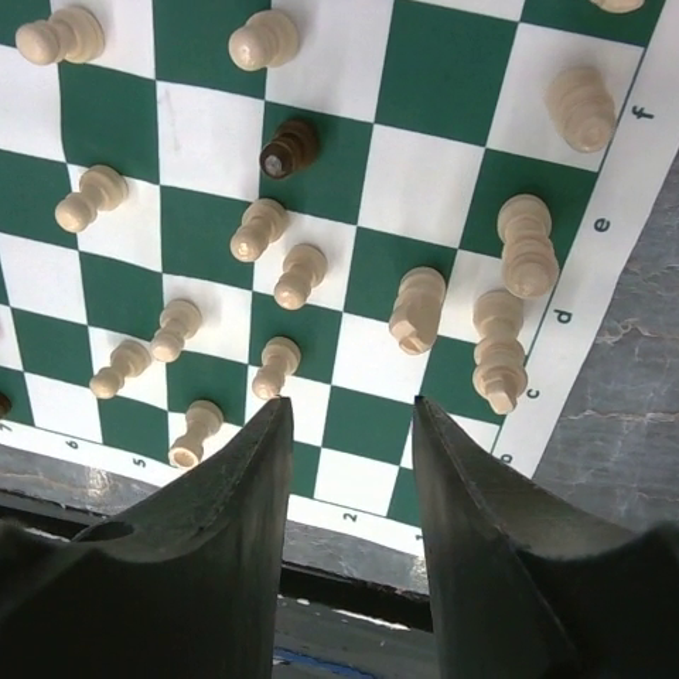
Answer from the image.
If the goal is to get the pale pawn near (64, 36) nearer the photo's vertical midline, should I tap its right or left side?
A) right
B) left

B

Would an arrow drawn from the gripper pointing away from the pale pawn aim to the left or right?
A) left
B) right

B

